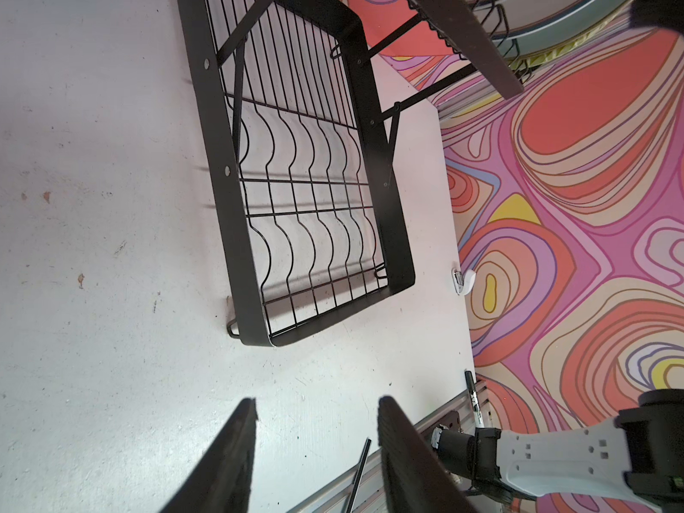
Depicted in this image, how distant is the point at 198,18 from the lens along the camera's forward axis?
0.250 meters

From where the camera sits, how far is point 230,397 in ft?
0.924

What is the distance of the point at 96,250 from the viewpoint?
0.216m

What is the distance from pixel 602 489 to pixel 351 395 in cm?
27.0

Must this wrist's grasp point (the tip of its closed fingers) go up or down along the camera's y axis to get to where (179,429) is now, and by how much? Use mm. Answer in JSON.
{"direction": "down", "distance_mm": 94}

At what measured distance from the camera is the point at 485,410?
75.4 centimetres

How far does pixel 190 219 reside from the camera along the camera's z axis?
0.902 ft

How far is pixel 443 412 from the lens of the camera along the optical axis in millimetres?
595

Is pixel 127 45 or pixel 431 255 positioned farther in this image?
pixel 431 255

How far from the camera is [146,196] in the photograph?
9.79 inches

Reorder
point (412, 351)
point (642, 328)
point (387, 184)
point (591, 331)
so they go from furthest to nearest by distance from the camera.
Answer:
point (591, 331) → point (642, 328) → point (412, 351) → point (387, 184)

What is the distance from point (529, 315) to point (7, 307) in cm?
88.9

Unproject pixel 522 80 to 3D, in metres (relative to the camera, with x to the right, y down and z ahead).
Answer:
(0.198, -0.182, 0.333)

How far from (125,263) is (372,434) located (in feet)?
1.272

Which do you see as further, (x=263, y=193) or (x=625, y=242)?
(x=625, y=242)

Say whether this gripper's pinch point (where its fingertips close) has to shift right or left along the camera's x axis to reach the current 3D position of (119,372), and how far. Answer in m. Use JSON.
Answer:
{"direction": "left", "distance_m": 0.170}

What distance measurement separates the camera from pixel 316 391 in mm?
366

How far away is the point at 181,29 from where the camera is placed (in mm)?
296

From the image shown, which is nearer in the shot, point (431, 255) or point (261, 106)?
point (261, 106)

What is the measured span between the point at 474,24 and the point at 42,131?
0.322 m

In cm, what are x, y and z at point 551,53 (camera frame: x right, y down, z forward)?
(19.1, -17.6, 27.9)

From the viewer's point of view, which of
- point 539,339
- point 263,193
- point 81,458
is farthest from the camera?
point 539,339

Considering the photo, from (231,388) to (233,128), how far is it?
23.5 cm

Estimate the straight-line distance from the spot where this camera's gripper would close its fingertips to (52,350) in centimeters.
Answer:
22.2

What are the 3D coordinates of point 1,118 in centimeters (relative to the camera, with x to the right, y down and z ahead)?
(-24.4, -9.2, 18.4)

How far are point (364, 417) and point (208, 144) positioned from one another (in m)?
0.390

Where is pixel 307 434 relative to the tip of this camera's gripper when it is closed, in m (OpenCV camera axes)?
(-0.034, 0.150, 0.251)
